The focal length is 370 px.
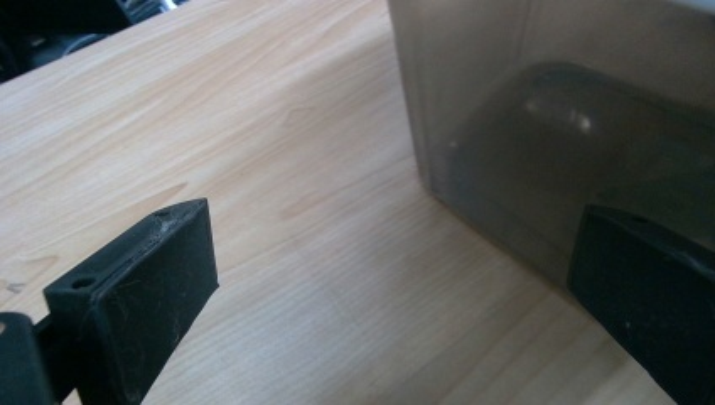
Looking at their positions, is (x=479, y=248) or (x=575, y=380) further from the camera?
(x=479, y=248)

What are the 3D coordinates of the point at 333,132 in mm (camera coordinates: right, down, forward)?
(-14, -40, 207)

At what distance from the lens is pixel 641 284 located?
73mm

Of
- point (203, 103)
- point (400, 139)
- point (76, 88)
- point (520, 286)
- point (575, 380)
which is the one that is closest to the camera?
point (575, 380)

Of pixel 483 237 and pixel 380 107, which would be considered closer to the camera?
pixel 483 237

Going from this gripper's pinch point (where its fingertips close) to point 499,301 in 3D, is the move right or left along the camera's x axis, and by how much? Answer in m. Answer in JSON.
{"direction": "right", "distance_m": 0.047}

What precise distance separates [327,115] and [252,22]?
130 millimetres

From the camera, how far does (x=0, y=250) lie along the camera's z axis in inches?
7.67

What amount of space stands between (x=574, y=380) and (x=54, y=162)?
29.6 cm

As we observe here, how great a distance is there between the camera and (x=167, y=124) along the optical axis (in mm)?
231

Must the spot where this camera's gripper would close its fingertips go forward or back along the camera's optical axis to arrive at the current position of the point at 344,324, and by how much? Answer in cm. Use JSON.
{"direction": "forward", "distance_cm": 3.5}

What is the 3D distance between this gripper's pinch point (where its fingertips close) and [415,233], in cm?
5.5

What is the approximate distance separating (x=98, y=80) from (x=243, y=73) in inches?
4.60

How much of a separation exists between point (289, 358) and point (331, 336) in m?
0.018

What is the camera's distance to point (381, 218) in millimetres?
173

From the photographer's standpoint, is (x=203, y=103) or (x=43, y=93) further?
(x=43, y=93)

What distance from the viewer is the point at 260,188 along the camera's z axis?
19.3 centimetres

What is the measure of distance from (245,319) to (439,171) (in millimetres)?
113

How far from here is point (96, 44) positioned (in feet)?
0.980

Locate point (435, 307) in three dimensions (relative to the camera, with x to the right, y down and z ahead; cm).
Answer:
(3.1, 4.2, 14.7)

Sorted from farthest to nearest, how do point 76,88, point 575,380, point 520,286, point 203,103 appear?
point 76,88 → point 203,103 → point 520,286 → point 575,380

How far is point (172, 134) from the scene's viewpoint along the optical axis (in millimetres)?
225

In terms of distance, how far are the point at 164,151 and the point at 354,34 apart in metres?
0.148

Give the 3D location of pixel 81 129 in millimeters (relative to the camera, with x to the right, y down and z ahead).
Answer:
(-183, -49, 241)

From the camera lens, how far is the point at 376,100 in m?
0.217

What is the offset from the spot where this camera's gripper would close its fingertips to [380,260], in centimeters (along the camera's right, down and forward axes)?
(0.0, 1.8, 4.8)

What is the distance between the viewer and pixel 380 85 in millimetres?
223
